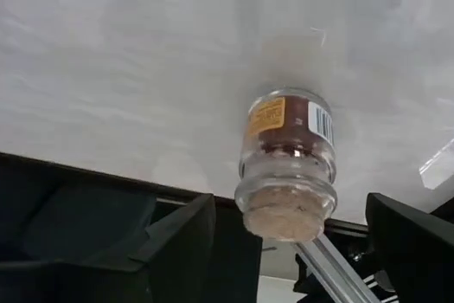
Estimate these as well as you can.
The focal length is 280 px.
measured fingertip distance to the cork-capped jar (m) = 0.016
